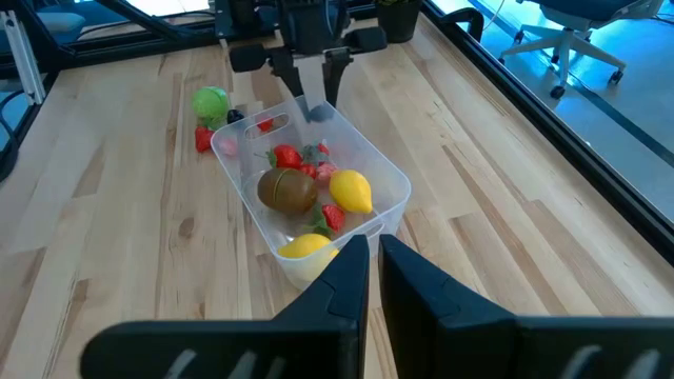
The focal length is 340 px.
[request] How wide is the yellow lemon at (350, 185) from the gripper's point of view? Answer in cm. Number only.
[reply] 4.1
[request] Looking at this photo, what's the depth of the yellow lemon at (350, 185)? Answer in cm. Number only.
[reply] 33.1
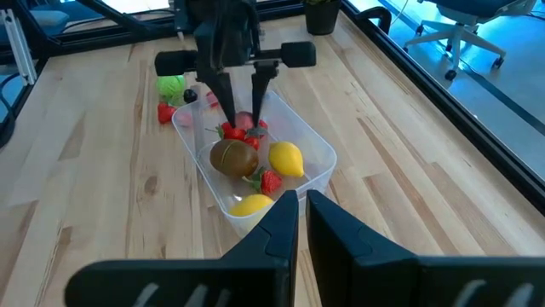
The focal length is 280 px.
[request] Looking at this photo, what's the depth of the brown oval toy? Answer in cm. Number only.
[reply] 35.5
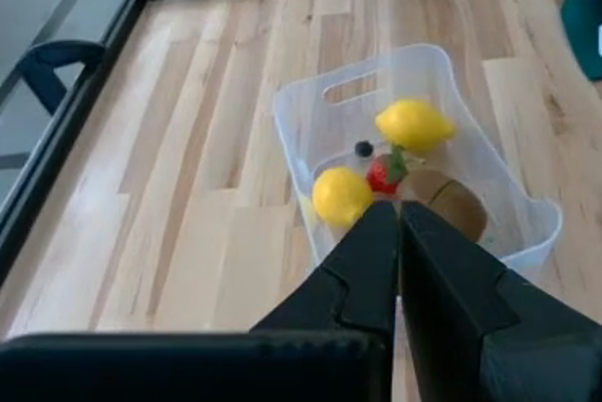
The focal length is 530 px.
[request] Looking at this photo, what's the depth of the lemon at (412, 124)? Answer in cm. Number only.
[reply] 40.3
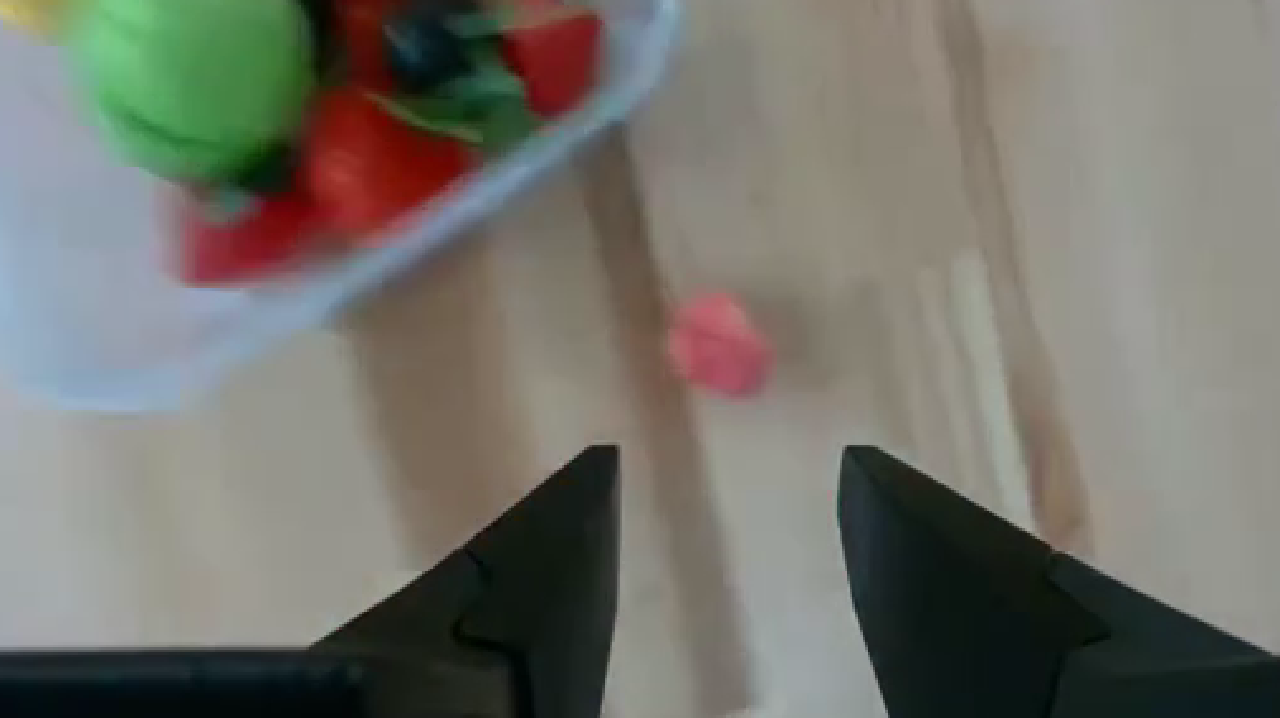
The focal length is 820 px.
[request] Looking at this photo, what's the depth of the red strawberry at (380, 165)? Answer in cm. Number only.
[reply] 18.7
